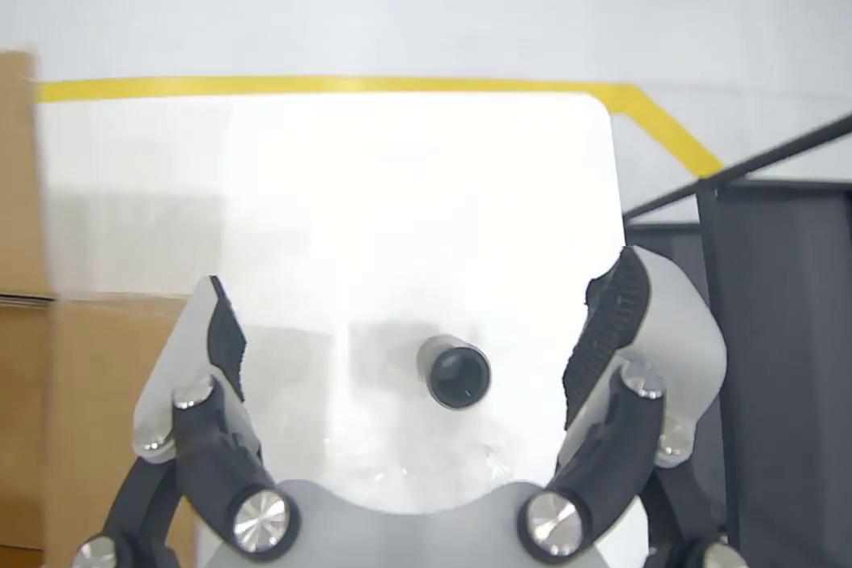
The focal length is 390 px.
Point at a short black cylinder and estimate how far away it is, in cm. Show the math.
Position in the image: (457, 376)
Edges: (430, 394), (475, 348)
Span in the image = sqrt((475 - 430)^2 + (394 - 348)^2) = 64 px
Physical span ≈ 5.1 cm
Distance from the camera = focal length * physical span / span in the image = 390 * 5.1 / 64 = 31.1 cm
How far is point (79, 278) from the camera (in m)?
0.33
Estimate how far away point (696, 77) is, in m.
1.16
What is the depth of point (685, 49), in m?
1.17
